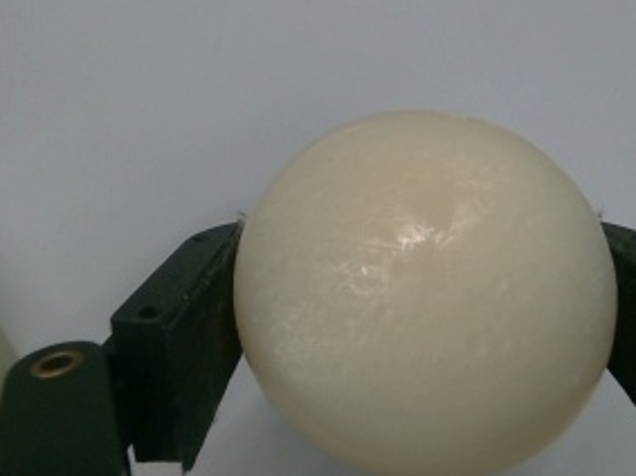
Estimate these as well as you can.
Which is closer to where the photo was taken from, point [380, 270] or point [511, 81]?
point [380, 270]
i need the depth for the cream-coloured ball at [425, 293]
0.069 m
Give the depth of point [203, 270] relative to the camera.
0.080 m
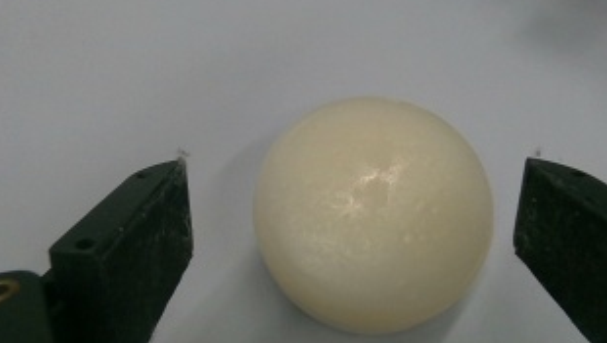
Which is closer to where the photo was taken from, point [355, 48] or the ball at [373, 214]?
the ball at [373, 214]
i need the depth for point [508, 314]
0.131 m
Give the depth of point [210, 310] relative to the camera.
0.131 m
